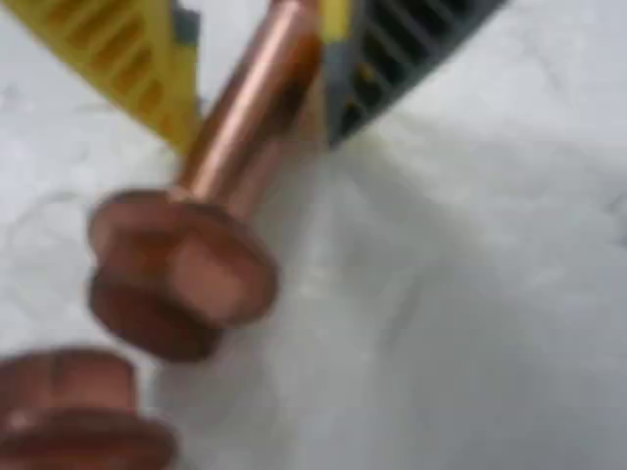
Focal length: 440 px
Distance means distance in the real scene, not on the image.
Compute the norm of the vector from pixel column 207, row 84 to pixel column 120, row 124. 27 millimeters.
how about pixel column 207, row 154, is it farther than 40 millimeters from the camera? Yes.
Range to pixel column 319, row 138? 120 millimeters.
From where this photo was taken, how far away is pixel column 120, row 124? 124 millimeters.
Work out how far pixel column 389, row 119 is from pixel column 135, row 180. 74 millimeters.
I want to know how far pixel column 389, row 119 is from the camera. 120 millimeters.
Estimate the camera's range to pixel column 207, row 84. 120 millimeters.
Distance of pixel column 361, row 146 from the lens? 122 millimeters.
